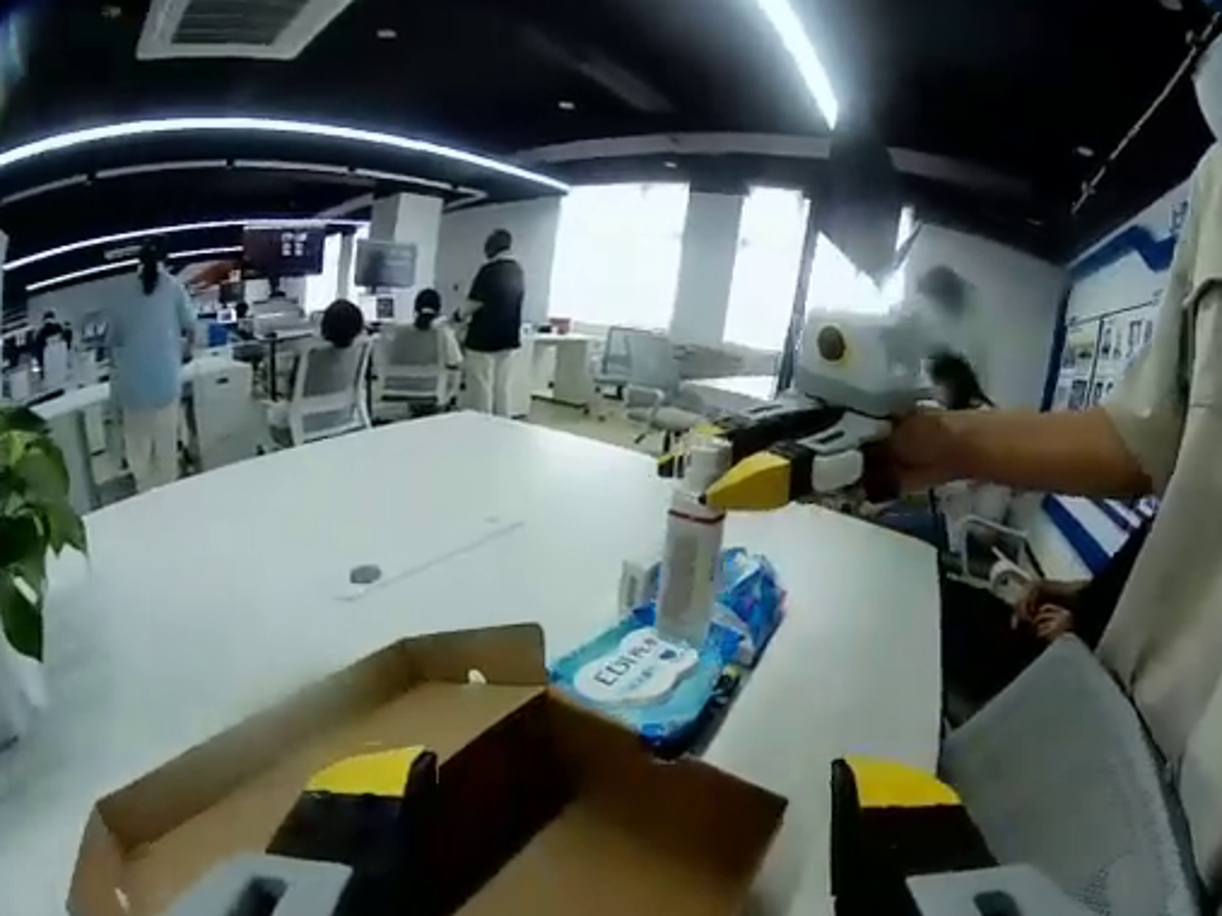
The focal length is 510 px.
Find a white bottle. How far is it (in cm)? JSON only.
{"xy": [695, 529], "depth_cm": 26.4}
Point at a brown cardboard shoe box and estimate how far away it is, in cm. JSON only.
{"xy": [598, 861], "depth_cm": 26.2}
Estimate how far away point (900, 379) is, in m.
0.274
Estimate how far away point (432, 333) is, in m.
2.851
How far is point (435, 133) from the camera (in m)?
3.170
